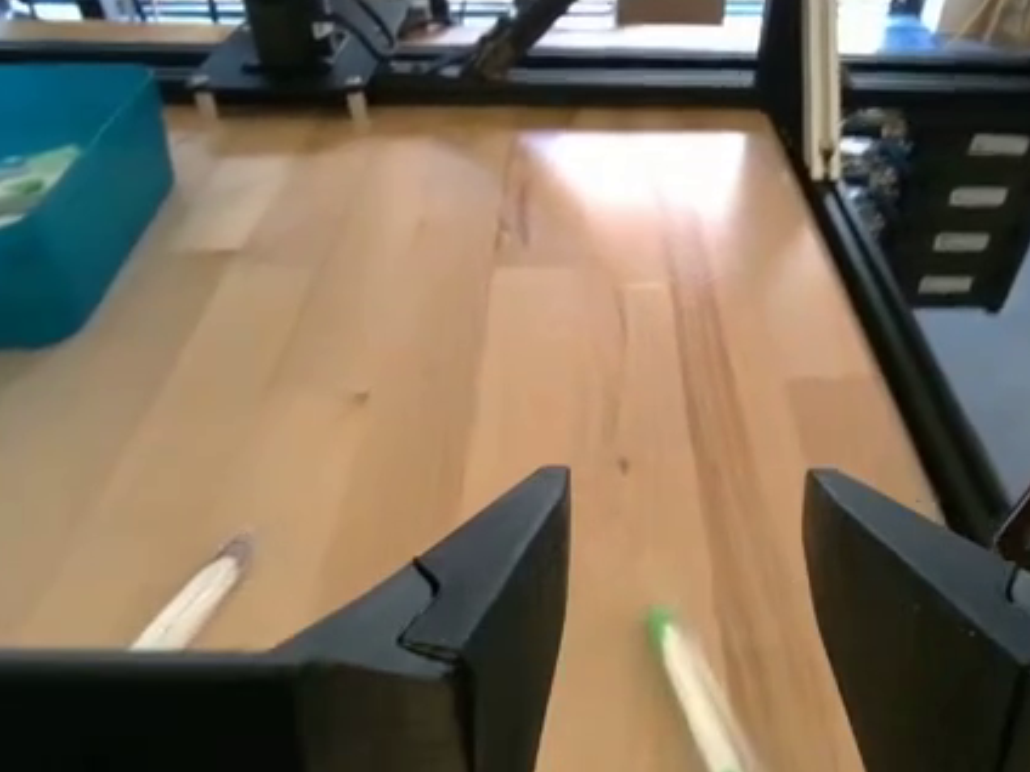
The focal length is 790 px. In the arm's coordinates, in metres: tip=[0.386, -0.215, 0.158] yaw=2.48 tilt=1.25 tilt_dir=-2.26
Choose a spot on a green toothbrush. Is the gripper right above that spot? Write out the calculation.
Green toothbrush: at (683, 693)
Going straight down, the gripper lands: below the image
Error right in the image ≈ 0.022 m
Error up in the image ≈ 0.055 m
Image right, in the arm's axes = (cos(yaw), sin(yaw)) = (cos(2.48), sin(2.48)) = (-0.789, 0.614)
Image up, in the arm's axes = (-sin(yaw), cos(yaw)) = (-0.614, -0.789)
Move = error right × image right + error up × image up = 0.022 × (-0.789, 0.614) + 0.055 × (-0.614, -0.789) = (-0.051, -0.030) m
New position = tip + move = (0.386, -0.215) + (-0.051, -0.030) = (0.335, -0.245) m
Length of the move = √((-0.051)² + (-0.030)²) = 0.059 m
Lined up (within 0.02 m)? 0.059 ≥ 0.02, so no
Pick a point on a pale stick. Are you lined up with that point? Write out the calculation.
Pale stick: at (193, 600)
Going straight down, the gripper lands: below the image
Error right in the image ≈ -0.142 m
Error up in the image ≈ 0.083 m
Image right, in the arm's axes = (cos(yaw), sin(yaw)) = (cos(2.48), sin(2.48)) = (-0.789, 0.614)
Image up, in the arm's axes = (-sin(yaw), cos(yaw)) = (-0.614, -0.789)
Move = error right × image right + error up × image up = -0.142 × (-0.789, 0.614) + 0.083 × (-0.614, -0.789) = (0.061, -0.153) m
New position = tip + move = (0.386, -0.215) + (0.061, -0.153) = (0.447, -0.368) m
Length of the move = √(0.061² + (-0.153)²) = 0.165 m
Lined up (within 0.02 m)? 0.165 ≥ 0.02, so no
